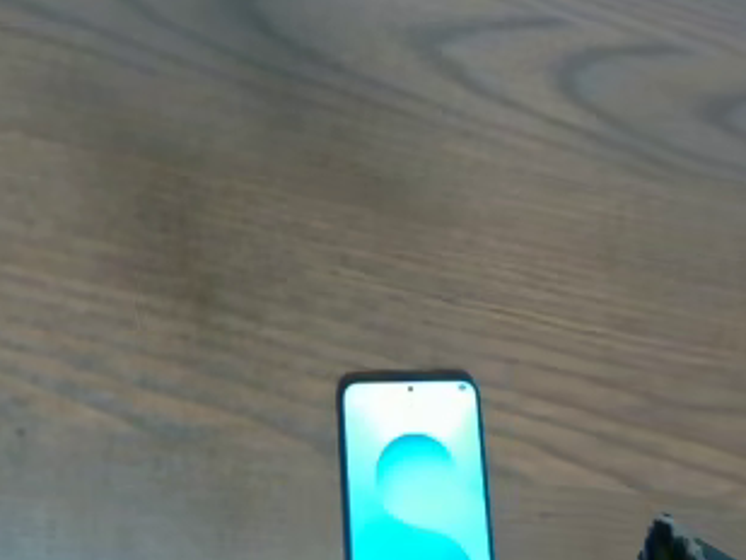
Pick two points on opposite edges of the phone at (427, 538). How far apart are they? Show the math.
Physical size ≈ 7.4 cm
Endpoints: (346, 543), (490, 535)
Size in pixels = √((490 − 346)² + (543 − 535)²) = 144 px
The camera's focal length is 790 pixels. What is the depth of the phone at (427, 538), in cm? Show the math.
Depth = focal length × physical size / size in pixels = 790 × 7.4 / 144 = 40.6 cm
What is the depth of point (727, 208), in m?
0.484
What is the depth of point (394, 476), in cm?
39.3
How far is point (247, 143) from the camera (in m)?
0.426
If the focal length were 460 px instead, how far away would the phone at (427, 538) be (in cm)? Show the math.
Depth = focal length × physical size / size in pixels = 460 × 7.4 / 144 = 23.6 cm
